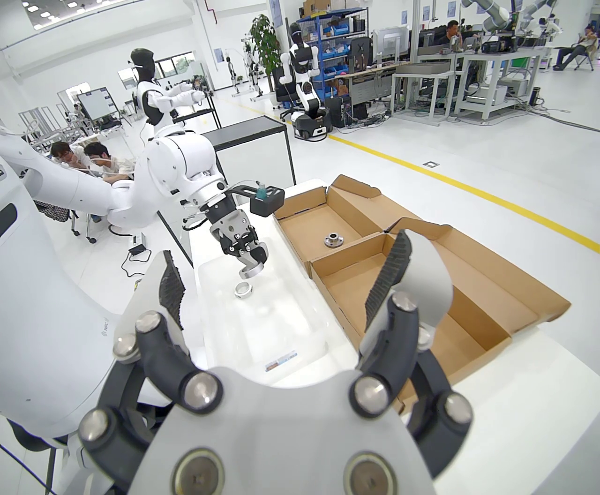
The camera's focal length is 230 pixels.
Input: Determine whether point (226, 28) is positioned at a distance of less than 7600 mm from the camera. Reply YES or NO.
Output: YES
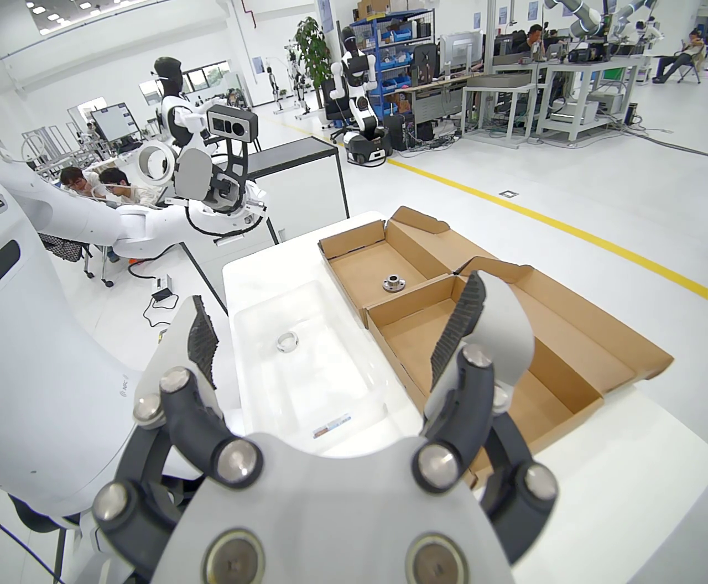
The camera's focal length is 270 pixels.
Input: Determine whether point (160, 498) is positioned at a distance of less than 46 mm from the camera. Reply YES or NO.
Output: NO
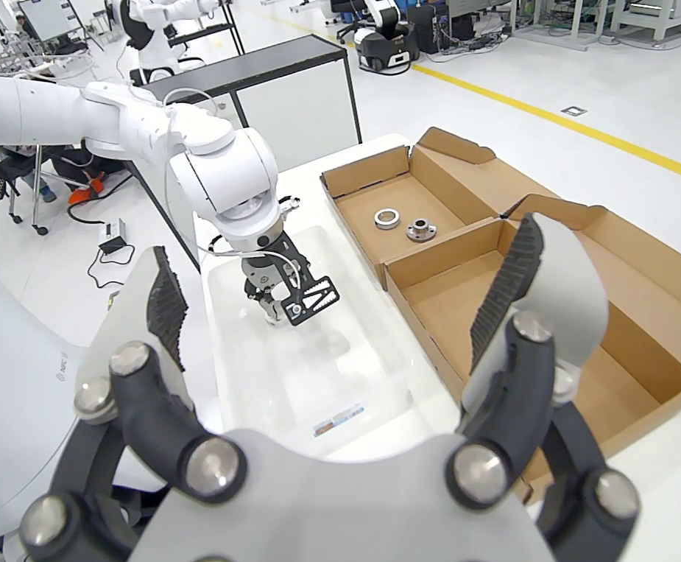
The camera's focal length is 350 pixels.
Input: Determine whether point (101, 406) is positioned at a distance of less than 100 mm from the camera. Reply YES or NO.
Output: YES
